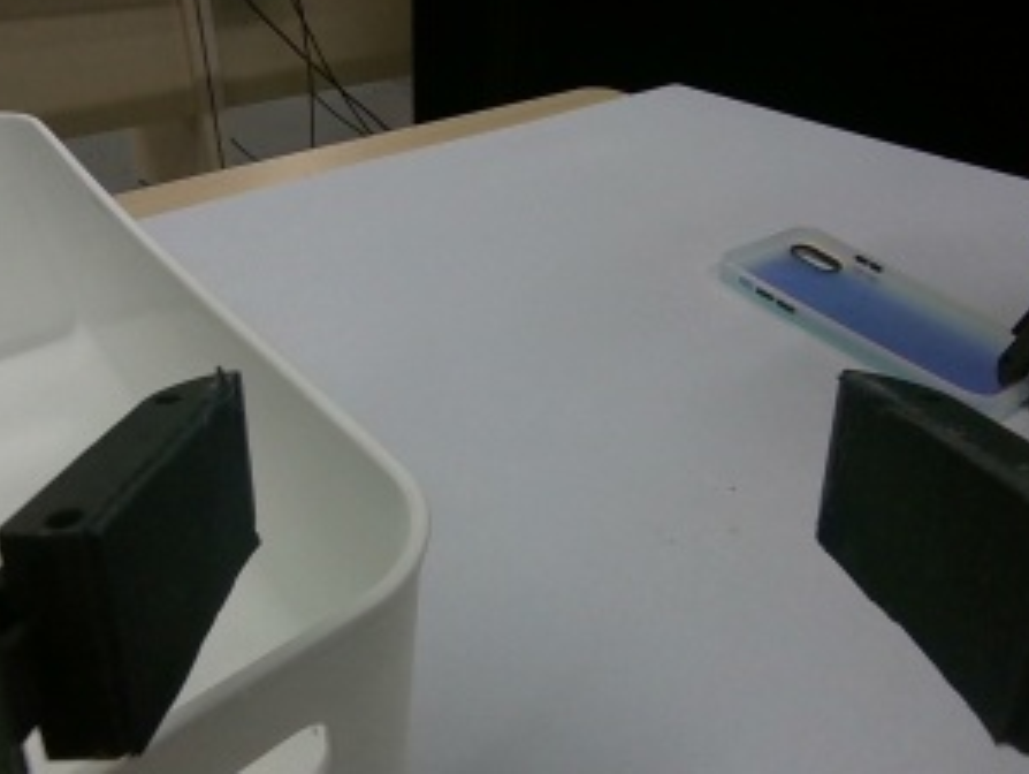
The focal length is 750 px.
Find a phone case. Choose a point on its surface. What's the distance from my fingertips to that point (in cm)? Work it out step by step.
Where the fingertips would meet: at (541, 406), depth ≈ 11.4 cm
Phone case: at (920, 336), depth ≈ 35.6 cm
Ahead = object depth − fingertip depth = 35.6 − 11.4 = 24.2 cm
Right of the fingertips ≈ 20.2 cm
Down from the fingertips ≈ -1.7 cm
Total distance = √(ahead² + right² + down²) = √(24.2² + 20.2² + (-1.7)²) = 31.6 cm
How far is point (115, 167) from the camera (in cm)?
173.1
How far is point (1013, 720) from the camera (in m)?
0.07
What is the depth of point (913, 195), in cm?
51.6
